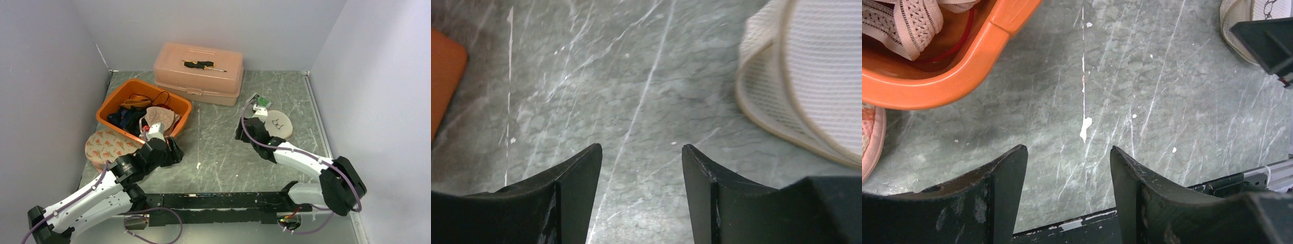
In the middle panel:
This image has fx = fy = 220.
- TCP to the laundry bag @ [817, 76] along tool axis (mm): 62
